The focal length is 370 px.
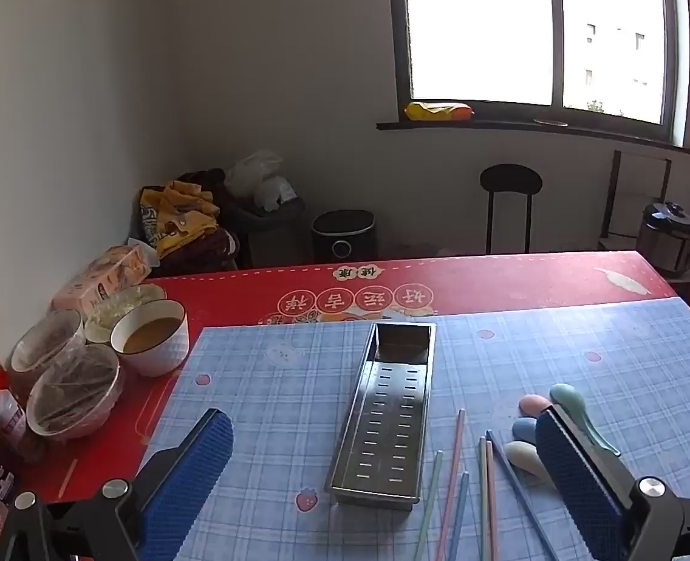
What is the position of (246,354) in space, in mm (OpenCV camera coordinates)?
(-164, 120, 595)

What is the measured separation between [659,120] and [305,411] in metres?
2.063

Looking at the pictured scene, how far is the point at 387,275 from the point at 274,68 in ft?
3.267

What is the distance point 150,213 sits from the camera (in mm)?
1049

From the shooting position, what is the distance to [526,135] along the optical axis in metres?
1.281

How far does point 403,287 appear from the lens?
71.5 centimetres

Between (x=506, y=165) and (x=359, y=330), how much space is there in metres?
1.040

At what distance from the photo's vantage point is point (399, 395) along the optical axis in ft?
1.590

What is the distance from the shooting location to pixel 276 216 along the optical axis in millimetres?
1257

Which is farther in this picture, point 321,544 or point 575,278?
point 575,278

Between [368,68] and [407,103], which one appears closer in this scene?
[368,68]

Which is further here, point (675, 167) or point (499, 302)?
point (675, 167)

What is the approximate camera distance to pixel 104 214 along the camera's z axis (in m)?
0.898

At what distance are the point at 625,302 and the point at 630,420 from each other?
0.306 meters

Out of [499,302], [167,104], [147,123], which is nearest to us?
[499,302]

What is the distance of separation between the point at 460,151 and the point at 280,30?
2.754ft

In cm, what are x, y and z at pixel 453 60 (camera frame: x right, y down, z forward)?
(42.0, -91.3, 130.2)

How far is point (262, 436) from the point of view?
449mm

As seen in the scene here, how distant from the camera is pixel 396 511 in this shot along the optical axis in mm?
340

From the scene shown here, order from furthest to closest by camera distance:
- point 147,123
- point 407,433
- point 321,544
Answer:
1. point 147,123
2. point 407,433
3. point 321,544

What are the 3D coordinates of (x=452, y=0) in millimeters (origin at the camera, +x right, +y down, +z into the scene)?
(400, -1148, 1163)

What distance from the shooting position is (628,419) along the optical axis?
37.0 centimetres

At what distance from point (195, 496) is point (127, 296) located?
0.796 meters
